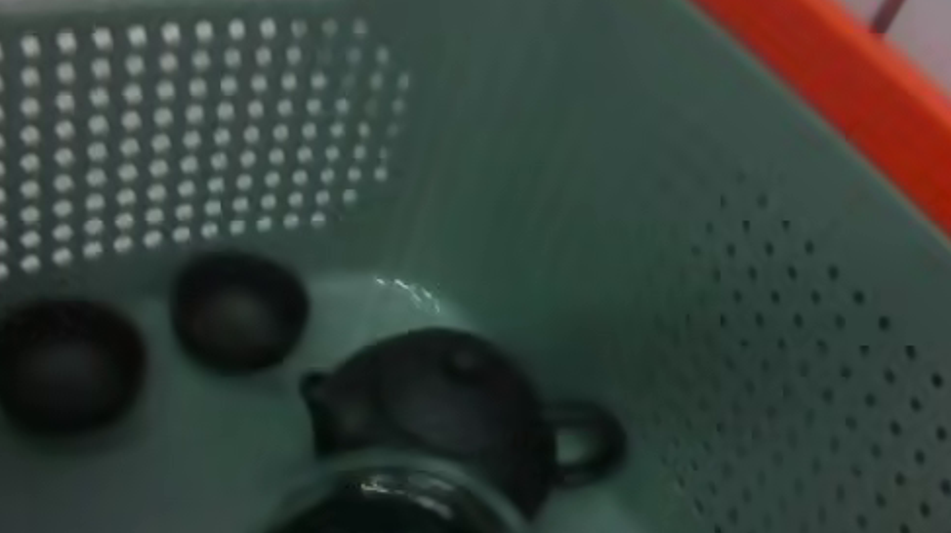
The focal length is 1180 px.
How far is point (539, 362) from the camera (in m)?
0.45
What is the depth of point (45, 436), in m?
0.39
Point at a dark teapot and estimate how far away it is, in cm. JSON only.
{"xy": [454, 403], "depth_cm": 37.8}
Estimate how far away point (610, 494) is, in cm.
43.5
